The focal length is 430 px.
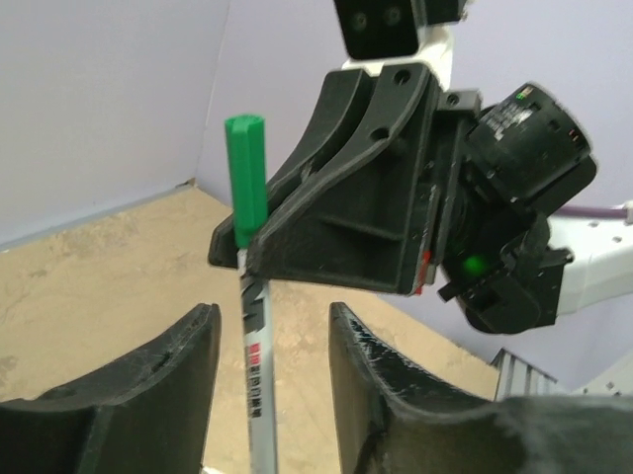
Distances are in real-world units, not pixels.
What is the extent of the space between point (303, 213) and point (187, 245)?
642mm

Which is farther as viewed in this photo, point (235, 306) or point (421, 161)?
point (235, 306)

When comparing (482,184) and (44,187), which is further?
(44,187)

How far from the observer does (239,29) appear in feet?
2.65

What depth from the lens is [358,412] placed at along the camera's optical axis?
85mm

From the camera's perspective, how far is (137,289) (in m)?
0.62

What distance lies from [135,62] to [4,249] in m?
0.35

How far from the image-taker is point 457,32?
0.64 meters

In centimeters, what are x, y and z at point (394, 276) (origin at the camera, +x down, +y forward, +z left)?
(1.6, 18.1, -3.2)

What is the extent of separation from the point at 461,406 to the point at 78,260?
2.236ft

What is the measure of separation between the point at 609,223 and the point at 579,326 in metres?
0.49

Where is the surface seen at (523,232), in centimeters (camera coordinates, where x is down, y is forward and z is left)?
(-0.3, 25.7, -12.2)

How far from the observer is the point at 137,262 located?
668 millimetres

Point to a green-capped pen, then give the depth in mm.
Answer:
[256,346], 140 mm

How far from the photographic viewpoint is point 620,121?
0.58 m

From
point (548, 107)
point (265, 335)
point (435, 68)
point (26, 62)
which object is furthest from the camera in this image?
point (26, 62)

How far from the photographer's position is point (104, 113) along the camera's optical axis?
0.68 m

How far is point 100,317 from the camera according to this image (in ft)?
1.82
